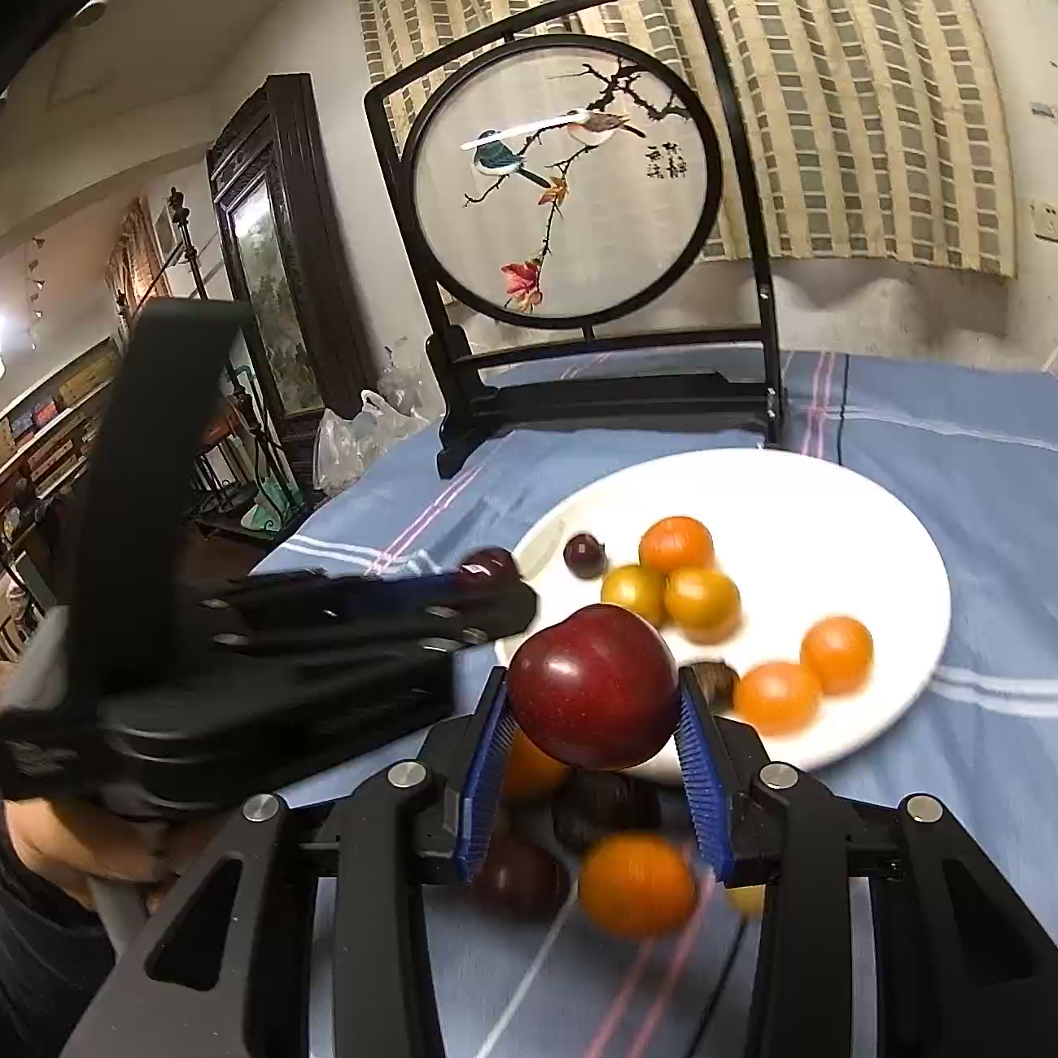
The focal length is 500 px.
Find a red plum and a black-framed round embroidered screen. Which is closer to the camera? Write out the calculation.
Red plum: at (592, 686), depth ≈ 9.8 cm
Black-framed round embroidered screen: at (568, 176), depth ≈ 34.9 cm
Comparison: 9.8 < 34.9
Answer: red plum
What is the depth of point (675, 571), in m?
0.278
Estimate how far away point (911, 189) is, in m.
0.549
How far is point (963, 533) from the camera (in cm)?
28.0
